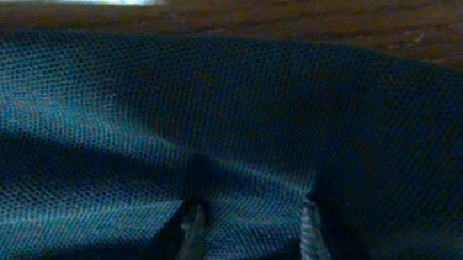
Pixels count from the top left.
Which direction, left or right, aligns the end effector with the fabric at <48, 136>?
left
